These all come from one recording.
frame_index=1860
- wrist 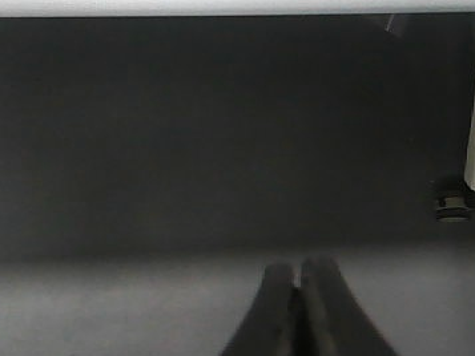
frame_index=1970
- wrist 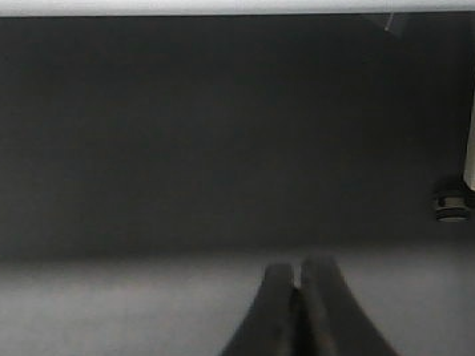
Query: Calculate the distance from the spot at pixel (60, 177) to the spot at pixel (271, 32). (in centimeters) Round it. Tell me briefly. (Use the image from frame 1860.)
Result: My estimate is 43 cm.
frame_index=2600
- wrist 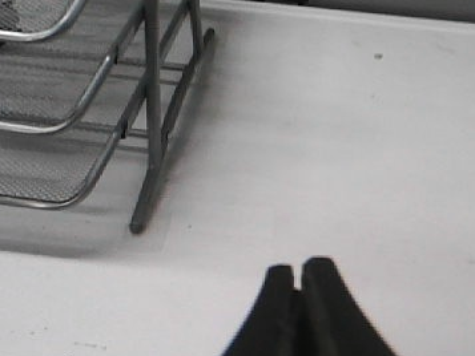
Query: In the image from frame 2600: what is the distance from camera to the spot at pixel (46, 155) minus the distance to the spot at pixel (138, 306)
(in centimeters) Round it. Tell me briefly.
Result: The spot at pixel (46, 155) sits 9 cm further back.
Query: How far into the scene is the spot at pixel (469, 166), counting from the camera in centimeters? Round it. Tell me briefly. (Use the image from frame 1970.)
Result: Its depth is about 106 cm.
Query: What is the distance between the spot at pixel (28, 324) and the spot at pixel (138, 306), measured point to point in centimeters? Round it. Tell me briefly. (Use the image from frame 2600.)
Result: They're about 7 cm apart.
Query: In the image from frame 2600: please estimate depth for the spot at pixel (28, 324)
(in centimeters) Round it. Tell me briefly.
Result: Close to 42 cm.
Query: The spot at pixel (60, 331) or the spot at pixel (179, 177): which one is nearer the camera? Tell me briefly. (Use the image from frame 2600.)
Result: The nearer one is the spot at pixel (60, 331).
